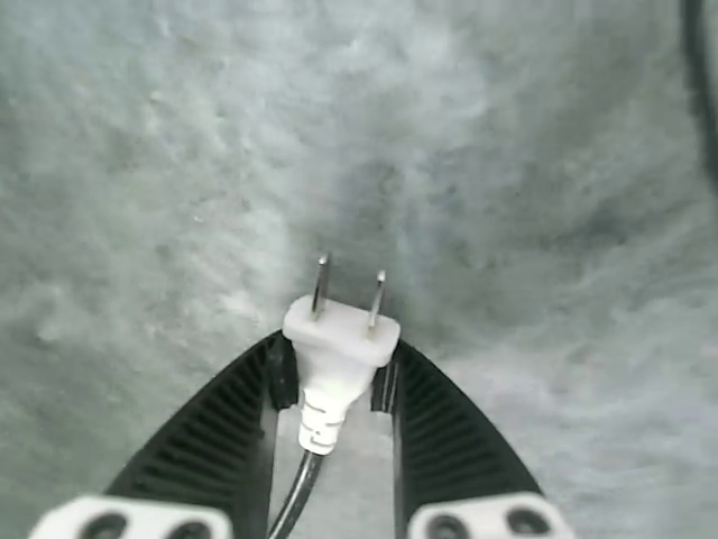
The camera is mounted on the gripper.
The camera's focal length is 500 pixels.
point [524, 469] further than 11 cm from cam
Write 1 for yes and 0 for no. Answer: 0
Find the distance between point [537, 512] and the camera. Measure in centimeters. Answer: About 7.4 cm
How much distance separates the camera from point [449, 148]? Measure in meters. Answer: About 0.106 m
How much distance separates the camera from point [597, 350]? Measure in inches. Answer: About 4.9 in
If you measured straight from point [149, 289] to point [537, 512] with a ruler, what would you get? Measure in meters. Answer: About 0.093 m
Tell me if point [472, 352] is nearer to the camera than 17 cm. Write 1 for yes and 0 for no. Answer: 1
